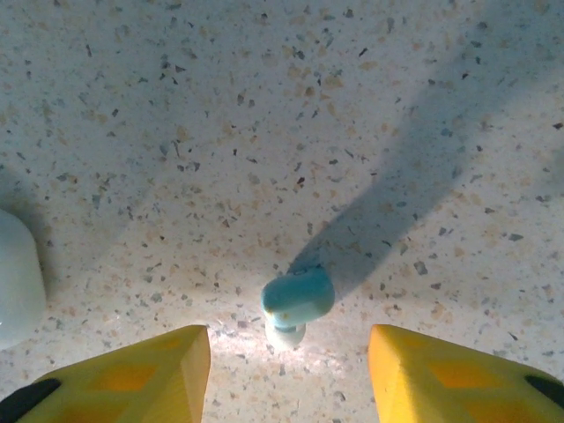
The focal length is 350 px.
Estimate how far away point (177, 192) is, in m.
0.103
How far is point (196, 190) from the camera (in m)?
0.102
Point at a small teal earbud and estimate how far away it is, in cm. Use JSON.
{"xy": [296, 299], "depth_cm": 9.5}
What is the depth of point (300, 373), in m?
0.115
